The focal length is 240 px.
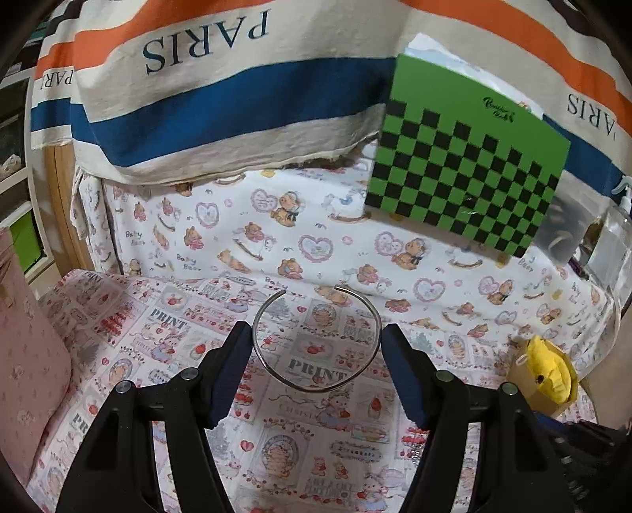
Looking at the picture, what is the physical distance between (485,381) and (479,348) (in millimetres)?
53

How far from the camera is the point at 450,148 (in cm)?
14.9

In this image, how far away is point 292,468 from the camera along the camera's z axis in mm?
134

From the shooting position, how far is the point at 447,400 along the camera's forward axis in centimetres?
6.1

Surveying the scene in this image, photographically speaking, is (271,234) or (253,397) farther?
(271,234)

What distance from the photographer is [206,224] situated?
265 mm

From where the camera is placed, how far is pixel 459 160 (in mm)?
152

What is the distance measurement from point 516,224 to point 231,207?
28.9 centimetres

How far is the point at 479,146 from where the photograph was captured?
0.14m

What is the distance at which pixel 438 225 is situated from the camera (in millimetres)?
189

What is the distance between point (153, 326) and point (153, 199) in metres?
0.17

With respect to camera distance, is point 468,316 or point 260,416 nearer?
point 260,416

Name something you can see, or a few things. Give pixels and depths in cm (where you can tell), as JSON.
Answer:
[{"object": "printed cloth", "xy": [166, 327], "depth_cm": 22.4}, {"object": "green checkered board", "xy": [466, 173], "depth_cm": 15.6}, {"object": "thin silver open bangle", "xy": [316, 339]}, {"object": "bear-patterned cloth", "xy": [316, 236], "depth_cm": 24.6}]

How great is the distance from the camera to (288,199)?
0.768 feet

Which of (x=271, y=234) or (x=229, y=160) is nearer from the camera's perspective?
(x=229, y=160)

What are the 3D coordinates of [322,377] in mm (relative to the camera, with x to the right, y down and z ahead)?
(8, 105, 205)

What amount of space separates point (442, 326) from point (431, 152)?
221mm

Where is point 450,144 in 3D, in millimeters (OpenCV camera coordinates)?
(103, -90, 147)
